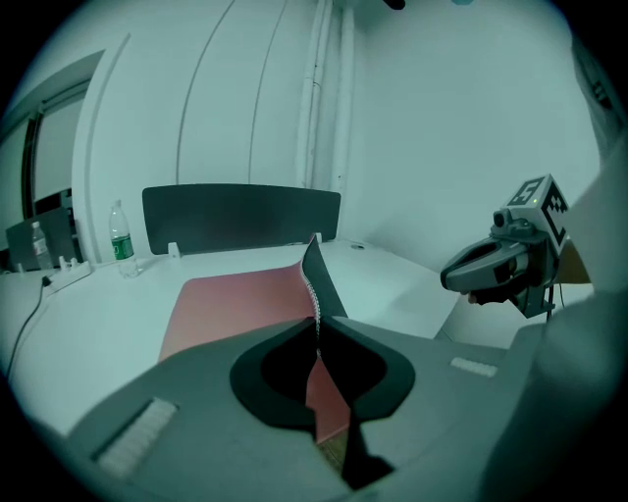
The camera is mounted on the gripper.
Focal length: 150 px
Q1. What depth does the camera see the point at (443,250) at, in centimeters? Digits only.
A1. 52.8

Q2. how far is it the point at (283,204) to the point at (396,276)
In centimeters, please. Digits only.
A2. 49.7

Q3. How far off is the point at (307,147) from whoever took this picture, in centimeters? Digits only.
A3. 57.6

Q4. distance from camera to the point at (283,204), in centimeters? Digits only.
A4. 56.2

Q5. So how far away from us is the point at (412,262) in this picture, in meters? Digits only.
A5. 0.597

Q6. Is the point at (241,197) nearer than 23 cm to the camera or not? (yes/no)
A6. no

